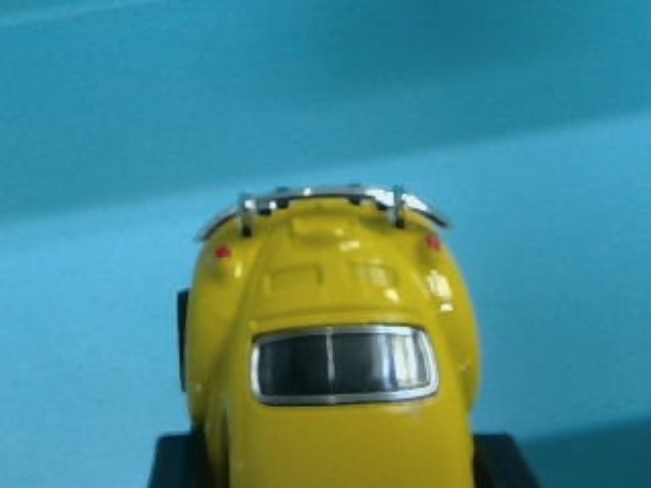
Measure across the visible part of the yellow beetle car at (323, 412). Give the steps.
Real size ≈ 4.3 cm
Edge pixels: (190, 412), (468, 412)
Size in pixels = 468 - 190 = 278 px
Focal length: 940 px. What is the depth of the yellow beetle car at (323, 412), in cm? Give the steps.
Depth = focal length × real size / size in pixels = 940 × 4.3 / 278 = 14.5 cm
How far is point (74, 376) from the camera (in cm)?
29.2
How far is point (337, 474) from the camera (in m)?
0.133
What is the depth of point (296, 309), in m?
0.140
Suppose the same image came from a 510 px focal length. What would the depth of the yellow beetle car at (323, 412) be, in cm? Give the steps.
Depth = focal length × real size / size in pixels = 510 × 4.3 / 278 = 7.9 cm
